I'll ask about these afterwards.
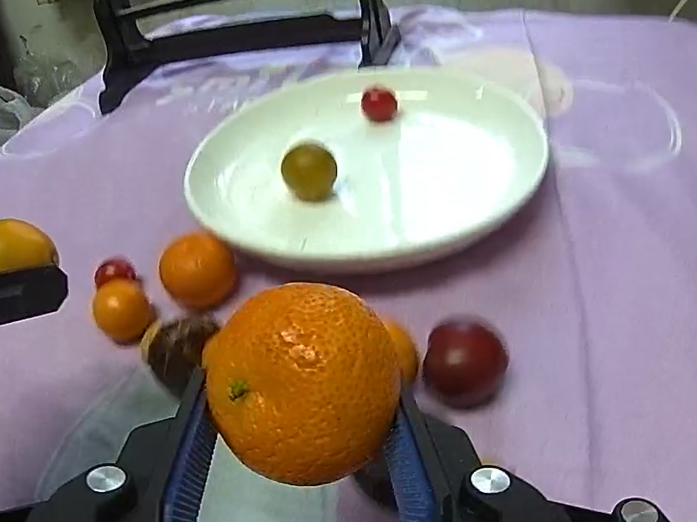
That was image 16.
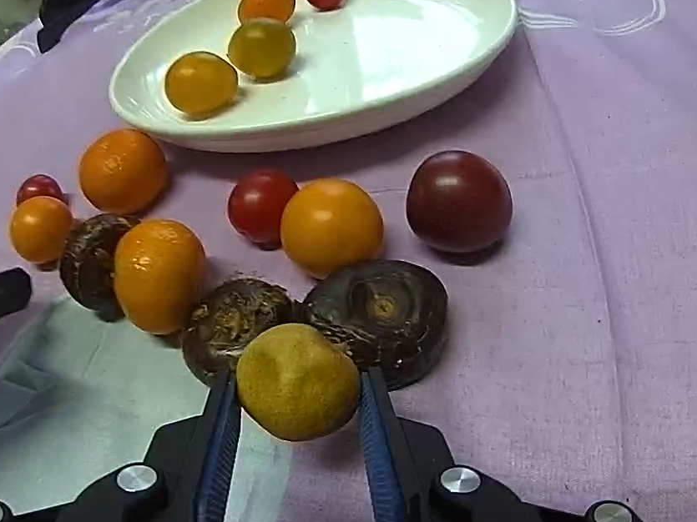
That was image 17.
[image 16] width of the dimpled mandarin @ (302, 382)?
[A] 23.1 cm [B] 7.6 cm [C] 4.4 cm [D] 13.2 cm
[C] 4.4 cm
